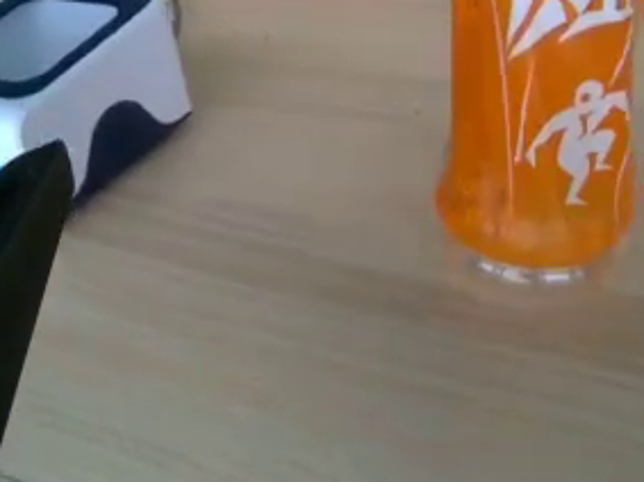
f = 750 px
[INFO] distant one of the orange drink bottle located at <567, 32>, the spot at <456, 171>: The spot at <456, 171>
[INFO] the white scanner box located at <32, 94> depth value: 29.5 centimetres
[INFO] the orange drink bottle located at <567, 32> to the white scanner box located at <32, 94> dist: 20.5 centimetres
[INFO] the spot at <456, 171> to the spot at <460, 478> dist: 9.7 centimetres
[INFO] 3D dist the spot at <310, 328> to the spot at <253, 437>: 4.7 centimetres
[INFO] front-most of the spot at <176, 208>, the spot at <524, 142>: The spot at <524, 142>
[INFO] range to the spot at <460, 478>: 21.8 centimetres
